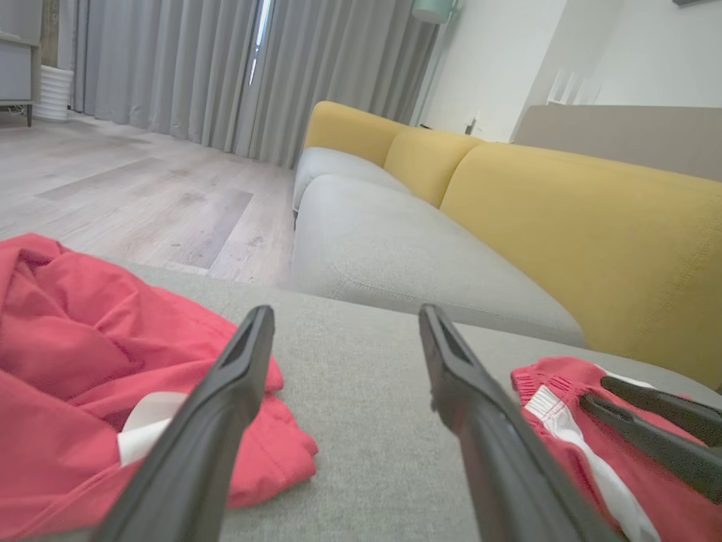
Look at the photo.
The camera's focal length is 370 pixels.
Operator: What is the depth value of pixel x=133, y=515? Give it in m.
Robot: 0.057m
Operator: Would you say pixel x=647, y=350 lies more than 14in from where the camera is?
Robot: yes
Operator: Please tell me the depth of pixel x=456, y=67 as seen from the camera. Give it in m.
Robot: 2.696m
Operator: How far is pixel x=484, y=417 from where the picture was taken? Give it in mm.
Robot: 75mm
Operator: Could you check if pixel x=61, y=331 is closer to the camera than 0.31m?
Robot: yes
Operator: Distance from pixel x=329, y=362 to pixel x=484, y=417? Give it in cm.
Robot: 23.5cm
